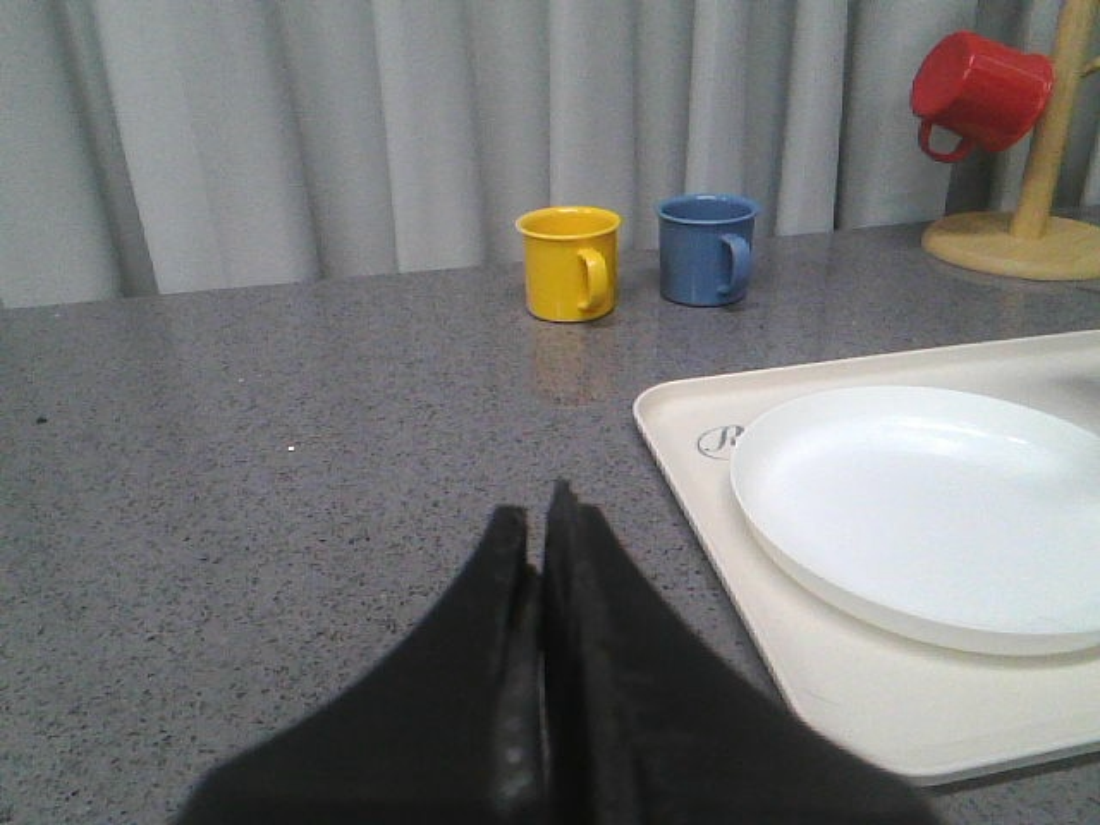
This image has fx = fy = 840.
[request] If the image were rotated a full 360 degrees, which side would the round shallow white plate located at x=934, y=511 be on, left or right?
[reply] right
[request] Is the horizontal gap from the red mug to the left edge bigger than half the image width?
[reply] yes
